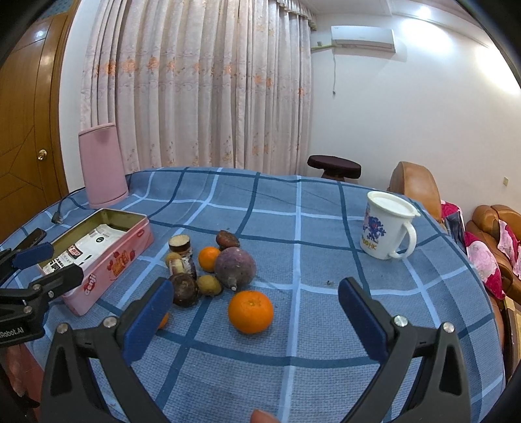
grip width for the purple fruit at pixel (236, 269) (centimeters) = 5
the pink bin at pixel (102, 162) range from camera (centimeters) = 40
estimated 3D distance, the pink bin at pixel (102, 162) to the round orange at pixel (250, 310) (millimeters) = 517
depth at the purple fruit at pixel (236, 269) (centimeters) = 22
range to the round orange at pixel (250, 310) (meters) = 0.18
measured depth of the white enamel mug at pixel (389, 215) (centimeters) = 25
